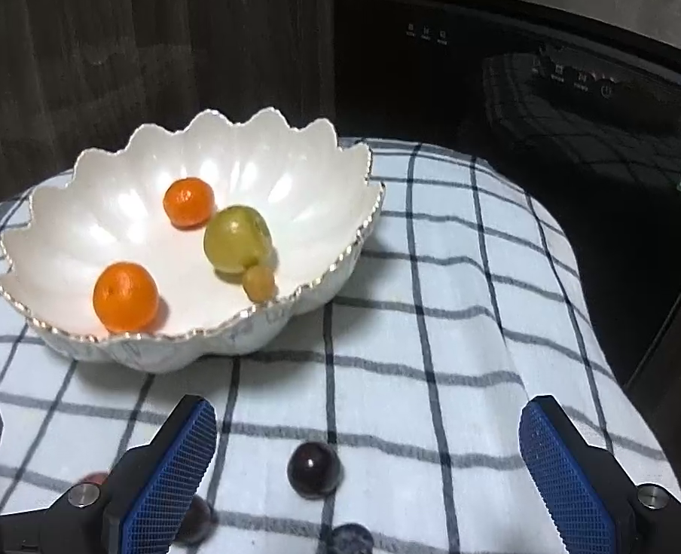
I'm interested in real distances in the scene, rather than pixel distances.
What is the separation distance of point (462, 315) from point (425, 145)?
258mm

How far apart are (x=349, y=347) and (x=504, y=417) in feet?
0.336

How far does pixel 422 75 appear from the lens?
0.554 meters

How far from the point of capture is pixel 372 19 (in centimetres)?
57.5

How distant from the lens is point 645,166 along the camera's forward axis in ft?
1.182

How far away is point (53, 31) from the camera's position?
448mm

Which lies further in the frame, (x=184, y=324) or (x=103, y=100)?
(x=103, y=100)

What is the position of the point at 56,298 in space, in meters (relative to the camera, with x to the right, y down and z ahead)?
(-0.203, 0.016, 0.287)

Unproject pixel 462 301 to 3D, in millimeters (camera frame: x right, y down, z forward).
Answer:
(81, 17, 302)

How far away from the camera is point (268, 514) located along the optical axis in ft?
0.663

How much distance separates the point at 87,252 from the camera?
346 mm

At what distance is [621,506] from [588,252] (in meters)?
0.461

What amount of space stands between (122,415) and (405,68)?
533 millimetres

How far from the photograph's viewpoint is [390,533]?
0.191m

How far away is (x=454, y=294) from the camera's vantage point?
310 millimetres

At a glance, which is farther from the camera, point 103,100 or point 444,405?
point 103,100

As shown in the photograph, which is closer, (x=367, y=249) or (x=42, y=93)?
(x=367, y=249)

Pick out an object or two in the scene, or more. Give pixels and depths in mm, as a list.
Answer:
- blueberry (348,546): 178 mm
- white scalloped bowl (74,211): 353 mm
